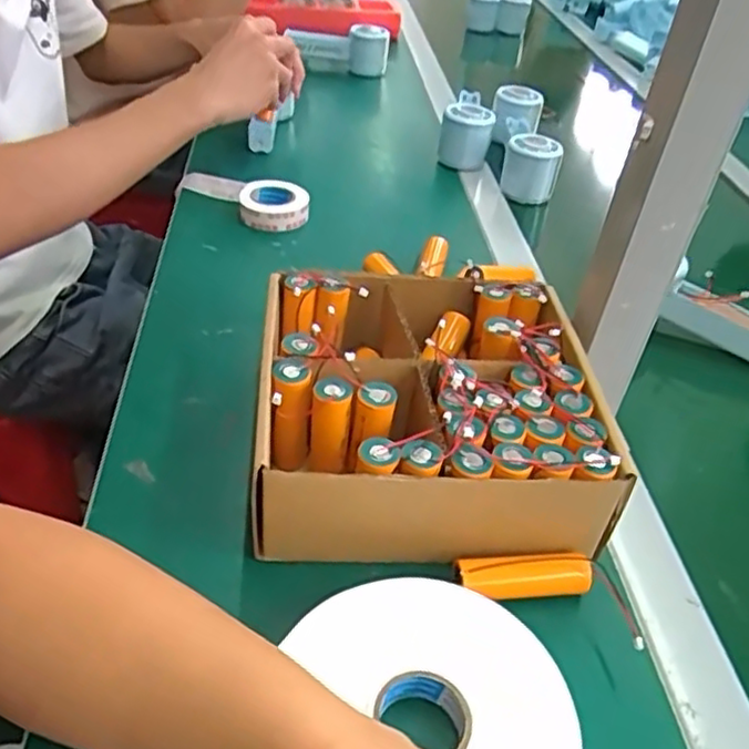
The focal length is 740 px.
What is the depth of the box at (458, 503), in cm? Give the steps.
Edges: (250, 467), (636, 467)
Real span ≈ 23.7 cm
Span in the image = 636 - 250 = 386 px
Depth = focal length × real span / span in the image = 740 × 23.7 / 386 = 45.4 cm
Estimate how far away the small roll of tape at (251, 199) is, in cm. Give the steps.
Edges: (176, 193), (309, 204)
Real span ≈ 12.9 cm
Span in the image = √((309 - 176)² + (204 - 193)²) = 133 px
Depth = focal length × real span / span in the image = 740 × 12.9 / 133 = 71.8 cm
